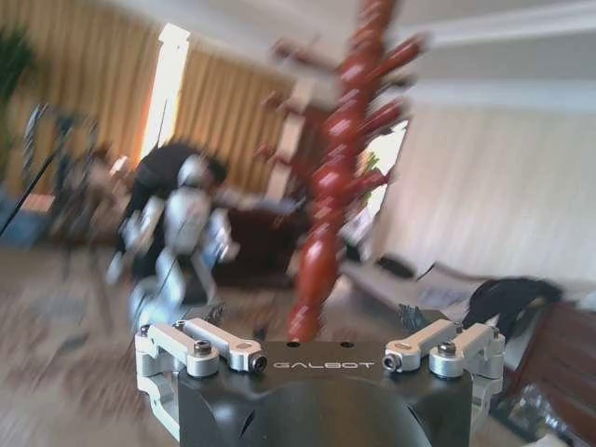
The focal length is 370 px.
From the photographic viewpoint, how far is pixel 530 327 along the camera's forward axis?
105.64 inches

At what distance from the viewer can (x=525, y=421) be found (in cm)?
239.1

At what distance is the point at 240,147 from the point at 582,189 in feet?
12.38

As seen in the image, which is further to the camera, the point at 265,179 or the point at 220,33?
the point at 265,179

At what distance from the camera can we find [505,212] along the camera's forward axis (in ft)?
10.87

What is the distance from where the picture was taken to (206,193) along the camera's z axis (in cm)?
249.8

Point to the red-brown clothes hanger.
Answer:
(321, 233)

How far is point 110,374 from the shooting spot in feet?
6.05

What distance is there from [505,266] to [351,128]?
3233 millimetres

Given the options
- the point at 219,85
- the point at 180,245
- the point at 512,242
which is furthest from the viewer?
the point at 219,85

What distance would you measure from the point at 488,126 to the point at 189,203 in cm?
293.6

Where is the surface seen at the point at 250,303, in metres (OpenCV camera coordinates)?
(-0.365, 0.654, 3.113)

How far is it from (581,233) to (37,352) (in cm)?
375.1

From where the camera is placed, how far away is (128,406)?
1685mm

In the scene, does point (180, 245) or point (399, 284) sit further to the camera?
point (399, 284)

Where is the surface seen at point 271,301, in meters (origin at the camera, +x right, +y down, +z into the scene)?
(-0.193, 0.673, 3.283)

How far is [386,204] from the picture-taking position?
4439 millimetres

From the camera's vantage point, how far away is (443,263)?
3736 millimetres
